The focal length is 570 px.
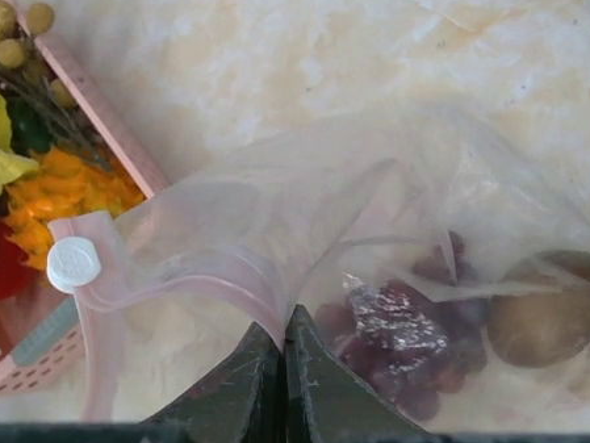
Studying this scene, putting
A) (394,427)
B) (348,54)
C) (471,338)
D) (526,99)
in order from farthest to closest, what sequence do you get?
(348,54) > (526,99) > (471,338) > (394,427)

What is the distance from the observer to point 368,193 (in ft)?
1.254

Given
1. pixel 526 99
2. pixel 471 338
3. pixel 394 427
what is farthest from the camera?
pixel 526 99

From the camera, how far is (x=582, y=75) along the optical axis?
1.210ft

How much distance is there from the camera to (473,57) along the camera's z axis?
15.59 inches

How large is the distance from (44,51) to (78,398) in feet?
0.869

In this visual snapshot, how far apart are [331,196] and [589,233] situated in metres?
0.162

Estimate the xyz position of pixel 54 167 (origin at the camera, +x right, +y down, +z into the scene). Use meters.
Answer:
(-0.159, -0.036, 0.379)

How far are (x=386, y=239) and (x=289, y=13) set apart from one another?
8.20 inches

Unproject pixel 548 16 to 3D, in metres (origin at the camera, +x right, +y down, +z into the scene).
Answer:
(0.172, -0.139, 0.385)

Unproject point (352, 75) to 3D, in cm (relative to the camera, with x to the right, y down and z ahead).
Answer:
(4.3, -10.8, 42.4)

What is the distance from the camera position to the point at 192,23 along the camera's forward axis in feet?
1.591

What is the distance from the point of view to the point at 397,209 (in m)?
0.370

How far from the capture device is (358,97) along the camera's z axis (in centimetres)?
41.9

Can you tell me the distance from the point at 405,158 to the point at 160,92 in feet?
0.723

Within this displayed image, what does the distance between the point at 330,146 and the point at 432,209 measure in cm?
9.0

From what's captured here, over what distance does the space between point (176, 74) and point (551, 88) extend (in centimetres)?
29.0

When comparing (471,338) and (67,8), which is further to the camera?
(67,8)

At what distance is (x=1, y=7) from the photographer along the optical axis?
42.3cm

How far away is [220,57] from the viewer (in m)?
0.468

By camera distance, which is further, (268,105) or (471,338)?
(268,105)

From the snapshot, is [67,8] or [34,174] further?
[67,8]

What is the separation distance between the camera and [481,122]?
0.380 m
